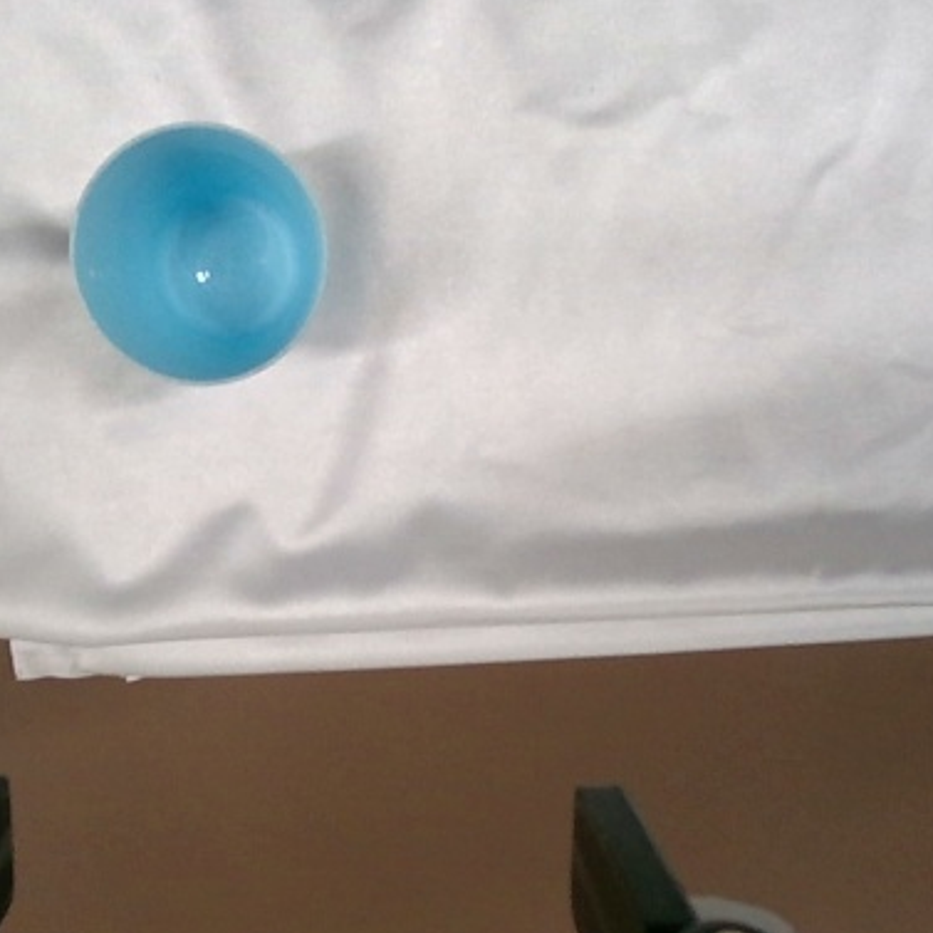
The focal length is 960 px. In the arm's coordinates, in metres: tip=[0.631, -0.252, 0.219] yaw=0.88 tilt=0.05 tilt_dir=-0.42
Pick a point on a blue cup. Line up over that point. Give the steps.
Blue cup: pixel (201, 253)
Going straight down, the gripper lands at: (320, 548)
Gap right in the picture ≈ -0.041 m
Gap up in the picture ≈ 0.114 m
Picture right, in the arm's axes = (cos(yaw), sin(yaw)) = (cos(0.88), sin(0.88)) = (0.637, 0.771)
Picture up, in the arm's axes = (-sin(yaw), cos(yaw)) = (-0.771, 0.637)
Move = gap right * picture right + gap up * picture up = -0.041 * (0.637, 0.771) + 0.114 * (-0.771, 0.637) = (-0.114, 0.041) m
New position = tip + move = (0.631, -0.252) + (-0.114, 0.041) = (0.517, -0.211) m
Distance to move = sqrt((-0.114)^2 + 0.041^2) = 0.121 m
Already lined up (within 0.02 m)? 0.121 >= 0.02, so no
